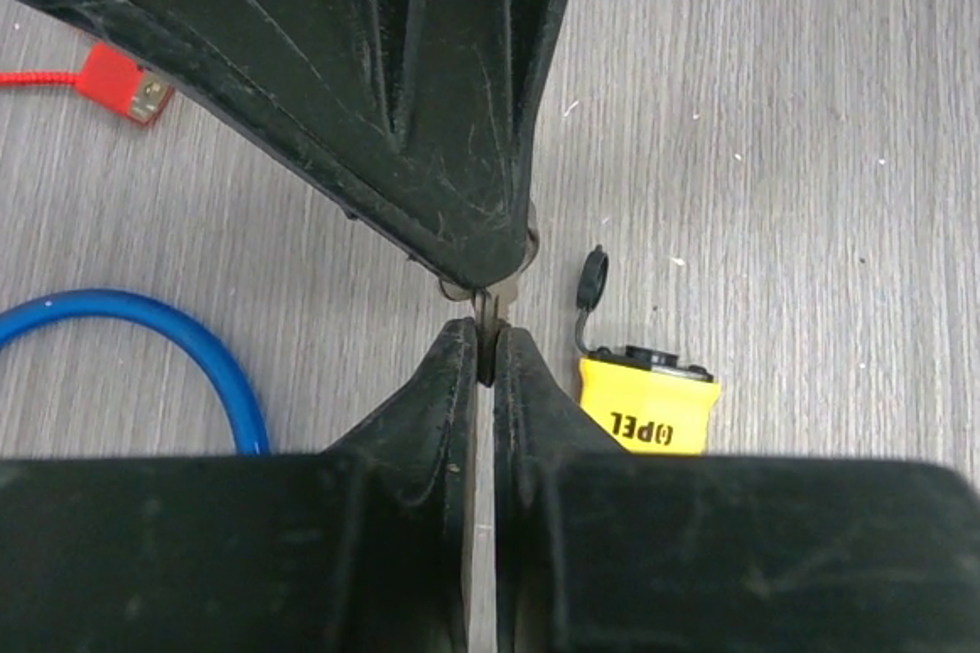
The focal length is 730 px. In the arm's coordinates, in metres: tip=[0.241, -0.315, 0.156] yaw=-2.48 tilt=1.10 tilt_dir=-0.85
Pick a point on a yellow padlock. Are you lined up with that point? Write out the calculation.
Yellow padlock: at (646, 395)
Going straight down, the gripper lands at: (532, 377)
Error right in the picture ≈ 0.042 m
Error up in the picture ≈ -0.008 m
Picture right, in the arm's axes = (cos(yaw), sin(yaw)) = (cos(-2.48), sin(-2.48)) = (-0.789, -0.614)
Picture up, in the arm's axes = (-sin(yaw), cos(yaw)) = (0.614, -0.789)
Move = error right × picture right + error up × picture up = 0.042 × (-0.789, -0.614) + (-0.008) × (0.614, -0.789) = (-0.038, -0.019) m
Target = tip + move = (0.241, -0.315) + (-0.038, -0.019) = (0.203, -0.334) m
Length of the move = √((-0.038)² + (-0.019)²) = 0.042 m
Lined up (within 0.02 m)? 0.042 ≥ 0.02, so no
